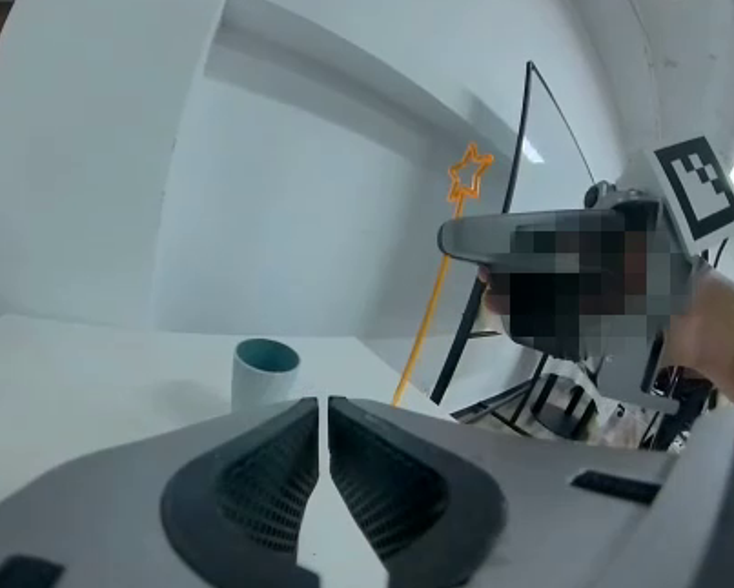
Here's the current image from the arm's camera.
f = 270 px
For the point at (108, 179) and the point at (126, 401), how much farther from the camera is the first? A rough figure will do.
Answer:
43 mm
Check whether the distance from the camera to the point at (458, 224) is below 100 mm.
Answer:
no
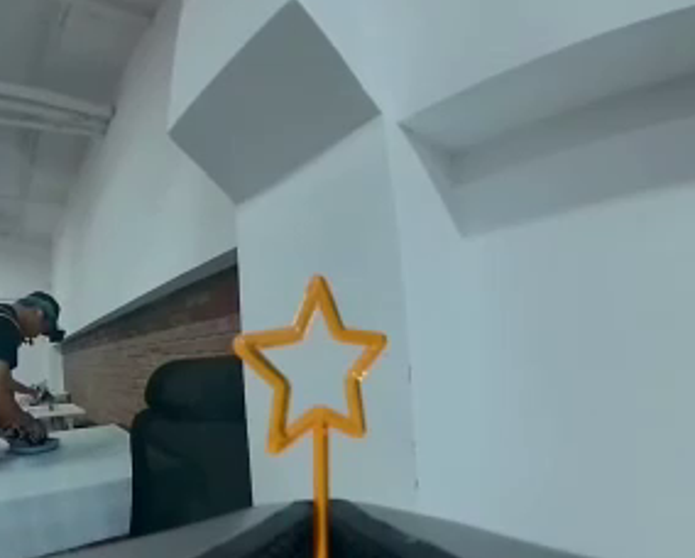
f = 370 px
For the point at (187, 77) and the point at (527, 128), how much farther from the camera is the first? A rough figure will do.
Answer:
105 mm
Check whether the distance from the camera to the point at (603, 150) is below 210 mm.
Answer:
no
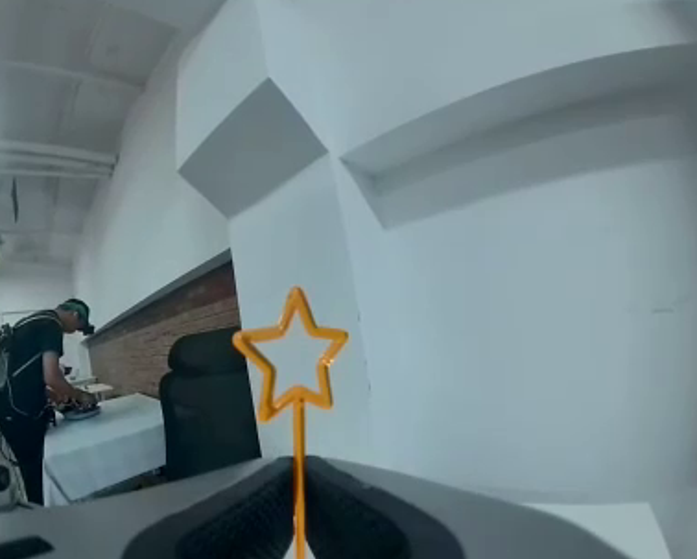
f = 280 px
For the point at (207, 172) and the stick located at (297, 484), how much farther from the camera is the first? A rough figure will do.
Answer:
597 mm
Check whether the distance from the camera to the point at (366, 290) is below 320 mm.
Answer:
no
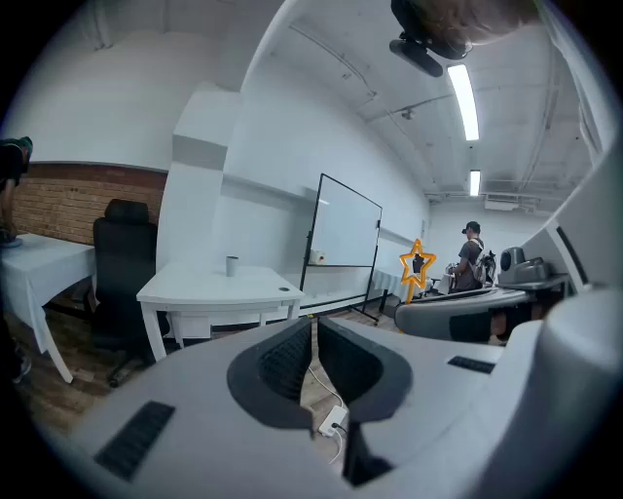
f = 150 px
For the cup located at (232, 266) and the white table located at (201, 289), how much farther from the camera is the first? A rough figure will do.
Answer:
248 mm
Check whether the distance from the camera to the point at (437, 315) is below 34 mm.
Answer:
no
